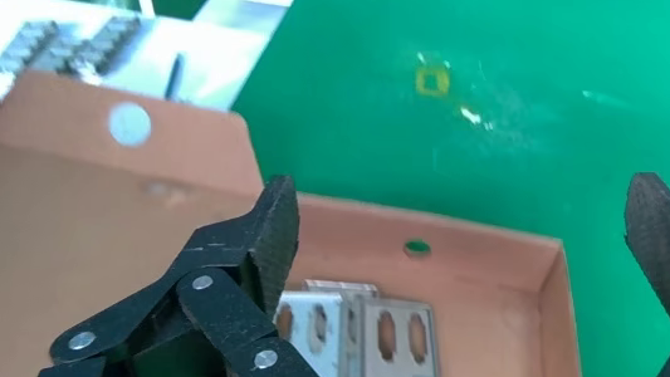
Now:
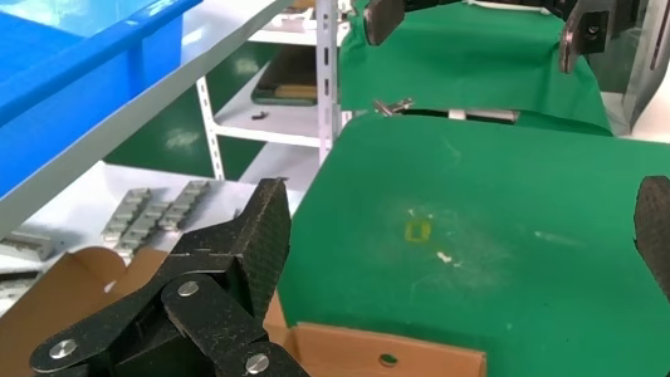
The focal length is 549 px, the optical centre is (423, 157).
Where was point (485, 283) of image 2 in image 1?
[529, 150]
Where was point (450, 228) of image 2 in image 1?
[475, 80]
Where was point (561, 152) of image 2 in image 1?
[599, 0]
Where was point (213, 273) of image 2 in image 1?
on the gripper
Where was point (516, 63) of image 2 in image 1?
out of view
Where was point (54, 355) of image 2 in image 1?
on the gripper
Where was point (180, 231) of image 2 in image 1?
[101, 77]
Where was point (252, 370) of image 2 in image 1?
on the gripper
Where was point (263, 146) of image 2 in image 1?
out of view
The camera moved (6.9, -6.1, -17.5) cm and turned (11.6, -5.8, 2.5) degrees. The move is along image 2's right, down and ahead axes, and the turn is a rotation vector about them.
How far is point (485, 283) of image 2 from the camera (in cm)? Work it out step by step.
Match in image 1: (529, 150)
Lens distortion: small
Without the rotation = (529, 150) rotated by (-11.6, 5.8, -2.5) degrees = (593, 258)
Disparity in x = 593 - 485 = 108 px
Pixels from centre = 593 - 423 = 170 px
Depth = (focal length × move right - pixels from centre × move ahead) / disparity = (549 × 6.9 - 170 × (-17.5)) / 108 = (3788.1 - (-2975)) / 108 = 6763.1 / 108 = 62.6 cm
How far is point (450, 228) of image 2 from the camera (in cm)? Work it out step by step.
Match in image 1: (475, 80)
Lens distortion: small
Without the rotation = (475, 80) rotated by (-11.6, 5.8, -2.5) degrees = (530, 188)
Disparity in x = 530 - 450 = 80 px
Pixels from centre = 530 - 423 = 107 px
Depth = (focal length × move right - pixels from centre × move ahead) / disparity = (549 × 6.9 - 107 × (-17.5)) / 80 = (3788.1 - (-1872.5)) / 80 = 5660.6 / 80 = 70.8 cm
